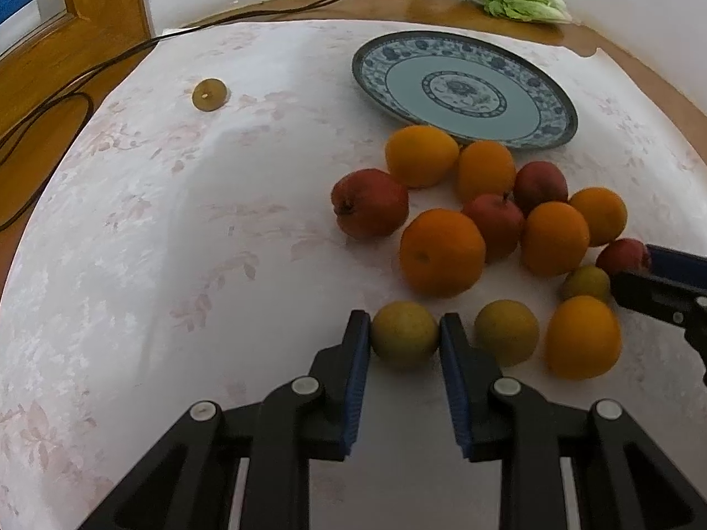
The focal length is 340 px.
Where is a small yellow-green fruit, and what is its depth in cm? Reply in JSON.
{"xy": [404, 334], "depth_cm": 10.9}
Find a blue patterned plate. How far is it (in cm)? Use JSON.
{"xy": [548, 117], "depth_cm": 23.5}
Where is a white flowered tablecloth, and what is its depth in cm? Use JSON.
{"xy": [139, 277], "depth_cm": 12.5}
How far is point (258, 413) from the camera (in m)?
0.071
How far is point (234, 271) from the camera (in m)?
0.136
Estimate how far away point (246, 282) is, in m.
0.134
